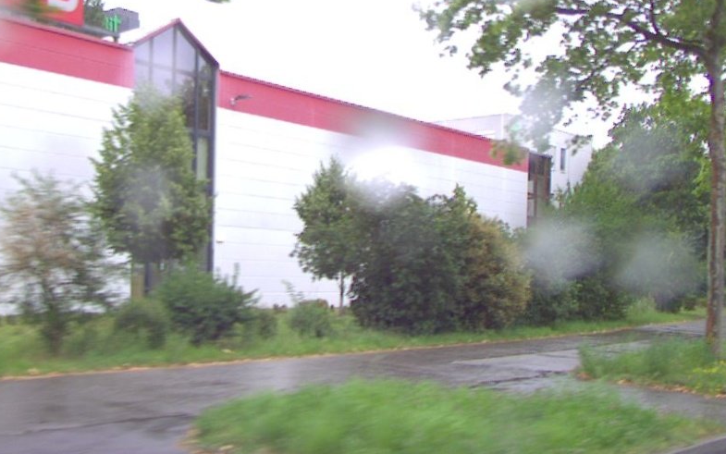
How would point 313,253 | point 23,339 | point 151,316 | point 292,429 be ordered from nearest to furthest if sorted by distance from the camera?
point 292,429 → point 23,339 → point 151,316 → point 313,253

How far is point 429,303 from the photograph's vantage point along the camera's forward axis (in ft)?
70.3

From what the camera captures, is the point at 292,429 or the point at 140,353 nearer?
the point at 292,429

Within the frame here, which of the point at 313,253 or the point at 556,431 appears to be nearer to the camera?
the point at 556,431

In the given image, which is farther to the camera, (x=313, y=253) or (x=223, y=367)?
(x=313, y=253)

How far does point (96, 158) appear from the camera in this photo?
29939 mm

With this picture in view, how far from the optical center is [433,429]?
24.7ft

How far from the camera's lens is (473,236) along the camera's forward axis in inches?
937

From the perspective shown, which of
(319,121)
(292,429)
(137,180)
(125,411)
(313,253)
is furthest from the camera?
(319,121)

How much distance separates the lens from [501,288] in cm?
2346

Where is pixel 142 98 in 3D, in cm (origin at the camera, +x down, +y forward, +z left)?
(-351, 2571, 625)

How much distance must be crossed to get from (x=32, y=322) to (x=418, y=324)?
9824 mm

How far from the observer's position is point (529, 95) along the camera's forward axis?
19.1 m

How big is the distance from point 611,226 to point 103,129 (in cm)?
1735

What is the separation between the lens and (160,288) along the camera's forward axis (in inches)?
642

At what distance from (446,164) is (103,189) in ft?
88.1

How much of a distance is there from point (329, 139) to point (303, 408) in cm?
3212

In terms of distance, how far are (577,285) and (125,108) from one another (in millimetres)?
13580

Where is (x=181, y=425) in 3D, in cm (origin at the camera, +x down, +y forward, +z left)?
(192, 901, 182)

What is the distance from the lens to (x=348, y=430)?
26.1ft

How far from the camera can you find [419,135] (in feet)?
153

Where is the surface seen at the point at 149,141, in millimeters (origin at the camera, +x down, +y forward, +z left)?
(-2272, 24828, 5859)

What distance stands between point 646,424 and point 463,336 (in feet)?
40.0
